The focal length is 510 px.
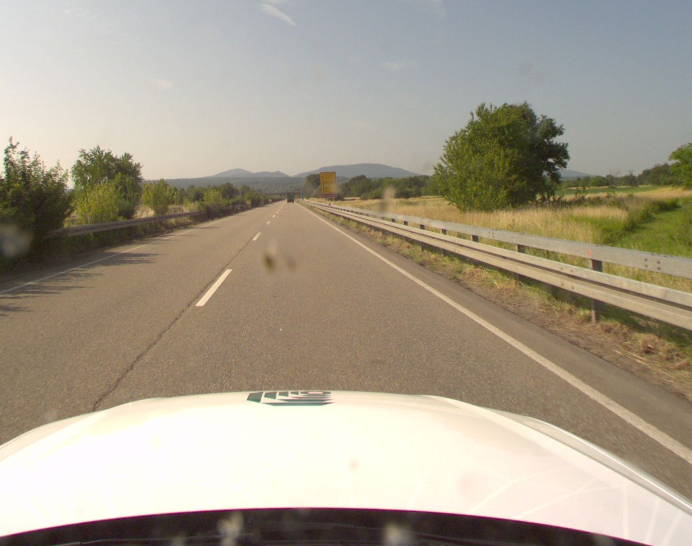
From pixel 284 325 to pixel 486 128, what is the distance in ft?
132

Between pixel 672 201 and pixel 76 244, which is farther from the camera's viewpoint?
pixel 672 201

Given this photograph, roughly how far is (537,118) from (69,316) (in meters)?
55.3

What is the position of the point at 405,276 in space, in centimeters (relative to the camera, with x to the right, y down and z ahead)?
(105, 3, 999)

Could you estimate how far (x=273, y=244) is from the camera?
16753 mm

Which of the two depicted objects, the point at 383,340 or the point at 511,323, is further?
the point at 511,323

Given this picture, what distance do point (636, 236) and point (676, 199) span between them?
33.6 metres

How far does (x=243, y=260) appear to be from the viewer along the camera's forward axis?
12.6m

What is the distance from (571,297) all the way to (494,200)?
103 ft

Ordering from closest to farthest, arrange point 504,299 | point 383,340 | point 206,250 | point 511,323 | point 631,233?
1. point 383,340
2. point 511,323
3. point 504,299
4. point 206,250
5. point 631,233

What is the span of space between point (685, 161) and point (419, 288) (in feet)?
199

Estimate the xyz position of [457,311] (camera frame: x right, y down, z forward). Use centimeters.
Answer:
(142, 46, 716)

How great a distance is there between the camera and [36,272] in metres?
10.6

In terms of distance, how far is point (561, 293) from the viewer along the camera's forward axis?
7.58 meters

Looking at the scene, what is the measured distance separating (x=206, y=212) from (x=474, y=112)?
78.0 feet

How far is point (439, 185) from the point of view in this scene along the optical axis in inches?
1650

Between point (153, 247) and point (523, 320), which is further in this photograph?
point (153, 247)

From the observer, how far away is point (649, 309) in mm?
5182

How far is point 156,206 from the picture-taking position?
2680 centimetres

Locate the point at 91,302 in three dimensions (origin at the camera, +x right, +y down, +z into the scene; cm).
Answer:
(-384, 45, 744)

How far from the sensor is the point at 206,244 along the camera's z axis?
16.9 meters

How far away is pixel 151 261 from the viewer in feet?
41.0

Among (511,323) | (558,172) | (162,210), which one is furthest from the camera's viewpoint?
(558,172)
